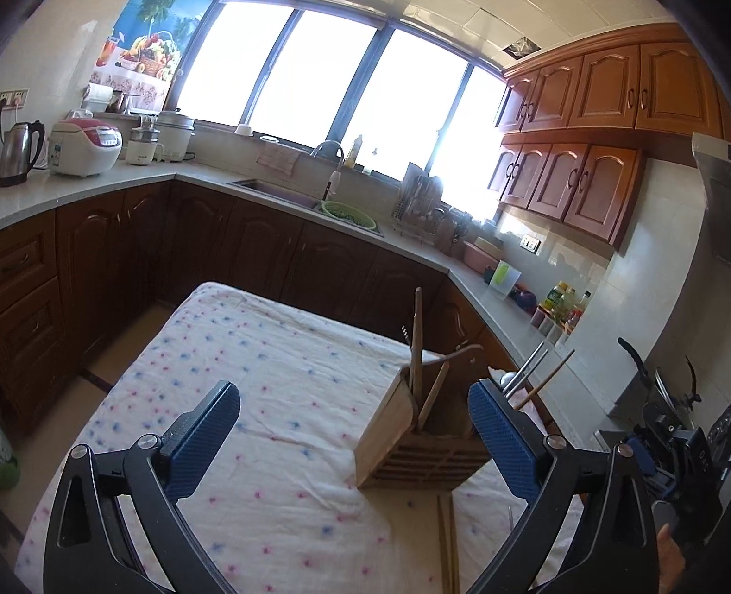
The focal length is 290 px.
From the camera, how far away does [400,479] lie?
0.893 ft

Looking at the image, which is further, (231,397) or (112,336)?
(112,336)

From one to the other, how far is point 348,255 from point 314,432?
1043 mm

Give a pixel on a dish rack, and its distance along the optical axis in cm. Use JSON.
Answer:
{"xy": [419, 211], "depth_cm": 157.1}

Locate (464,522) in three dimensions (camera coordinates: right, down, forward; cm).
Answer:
(13.1, 28.4, 26.3)

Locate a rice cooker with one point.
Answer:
(85, 148)

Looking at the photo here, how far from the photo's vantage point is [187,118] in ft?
3.906

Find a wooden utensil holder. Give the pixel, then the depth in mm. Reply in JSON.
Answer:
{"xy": [414, 442], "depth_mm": 239}

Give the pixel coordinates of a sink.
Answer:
(277, 190)

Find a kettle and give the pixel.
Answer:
(18, 153)

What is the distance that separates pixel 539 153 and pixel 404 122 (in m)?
0.937

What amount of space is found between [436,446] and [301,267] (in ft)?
3.808

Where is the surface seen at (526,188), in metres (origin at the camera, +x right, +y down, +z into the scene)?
(0.884, -0.593, 1.308)

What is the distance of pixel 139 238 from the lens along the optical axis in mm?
959

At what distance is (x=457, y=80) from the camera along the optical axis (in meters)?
1.555

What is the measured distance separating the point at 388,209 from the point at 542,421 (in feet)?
4.884

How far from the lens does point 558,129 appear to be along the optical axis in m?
0.943

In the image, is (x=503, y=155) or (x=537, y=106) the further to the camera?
(x=503, y=155)

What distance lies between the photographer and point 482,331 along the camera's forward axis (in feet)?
3.090

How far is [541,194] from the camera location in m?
1.166

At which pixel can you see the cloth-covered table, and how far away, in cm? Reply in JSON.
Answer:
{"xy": [254, 377], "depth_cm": 36.2}

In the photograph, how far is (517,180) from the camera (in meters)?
1.409

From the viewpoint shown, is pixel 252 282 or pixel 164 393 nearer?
pixel 164 393
